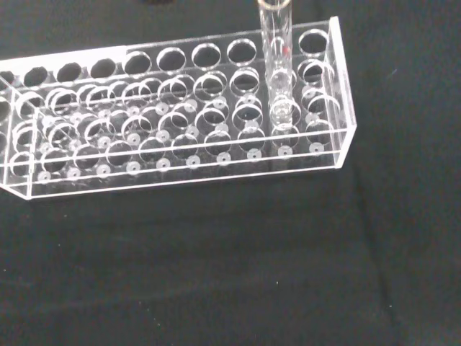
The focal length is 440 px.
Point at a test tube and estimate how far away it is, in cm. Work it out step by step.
Location: (276, 71)
Endpoints: (265, 63), (291, 63)
Span in the image = 291 − 265 = 26 px
True span ≈ 1.6 cm
Distance from the camera = focal length × true span / span in the image = 440 × 1.6 / 26 = 27.1 cm
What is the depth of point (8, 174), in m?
0.323
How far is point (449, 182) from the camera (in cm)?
31.8
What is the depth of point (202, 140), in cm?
32.5
